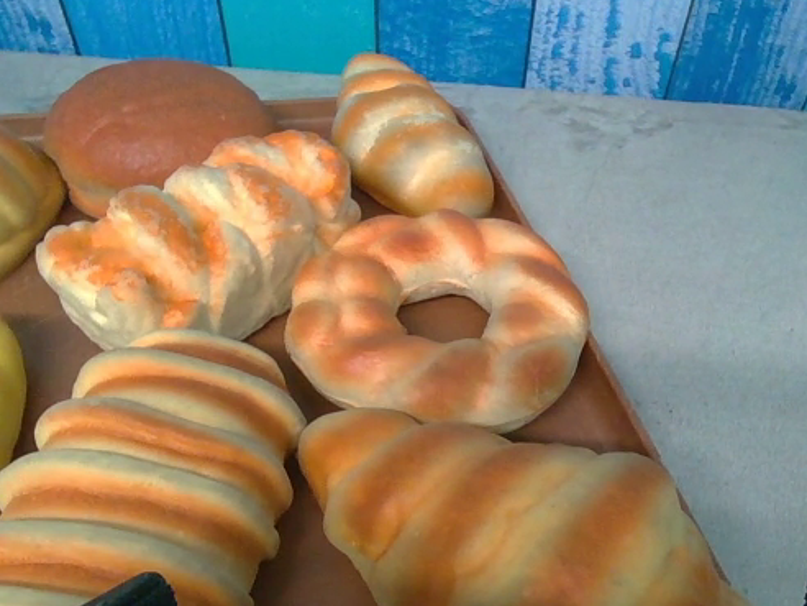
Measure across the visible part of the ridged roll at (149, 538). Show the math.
Real span ≈ 6.4 cm
Edge pixels: (6, 466), (248, 588)
Apparent span = √((248 − 6)² + (588 − 466)²) = 271 px
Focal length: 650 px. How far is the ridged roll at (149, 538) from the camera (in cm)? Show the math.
Distance = focal length × real span / apparent span = 650 × 6.4 / 271 = 15.4 cm
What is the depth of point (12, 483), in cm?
15.0
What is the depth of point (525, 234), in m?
0.24
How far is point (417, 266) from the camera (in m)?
0.24
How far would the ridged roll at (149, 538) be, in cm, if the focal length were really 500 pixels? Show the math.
Distance = focal length × real span / apparent span = 500 × 6.4 / 271 = 11.8 cm
